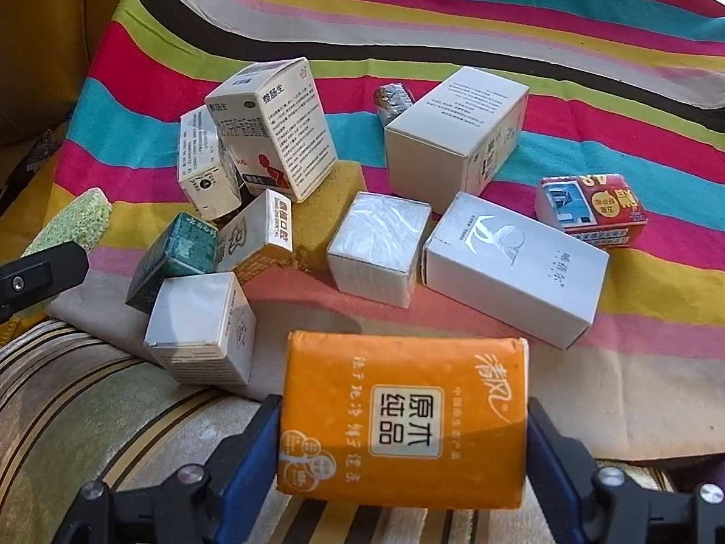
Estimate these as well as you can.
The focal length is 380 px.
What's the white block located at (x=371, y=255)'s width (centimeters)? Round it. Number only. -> 4
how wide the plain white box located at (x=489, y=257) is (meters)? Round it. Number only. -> 0.05
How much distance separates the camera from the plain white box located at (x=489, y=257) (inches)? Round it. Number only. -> 6
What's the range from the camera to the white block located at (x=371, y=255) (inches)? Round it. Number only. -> 7
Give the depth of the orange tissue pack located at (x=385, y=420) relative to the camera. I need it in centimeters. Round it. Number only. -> 10
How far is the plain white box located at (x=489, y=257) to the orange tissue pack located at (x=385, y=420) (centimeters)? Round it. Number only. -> 9
